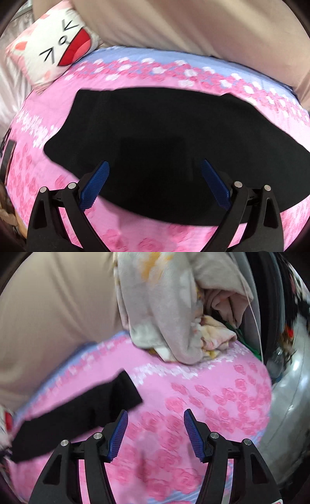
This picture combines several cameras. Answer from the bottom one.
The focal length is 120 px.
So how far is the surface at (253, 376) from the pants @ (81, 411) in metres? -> ~0.478 m
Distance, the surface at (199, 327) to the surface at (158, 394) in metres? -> ~0.250 m
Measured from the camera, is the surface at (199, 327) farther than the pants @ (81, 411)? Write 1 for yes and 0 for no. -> 1
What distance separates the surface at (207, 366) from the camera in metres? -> ~0.340 m
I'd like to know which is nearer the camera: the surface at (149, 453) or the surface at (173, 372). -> the surface at (149, 453)
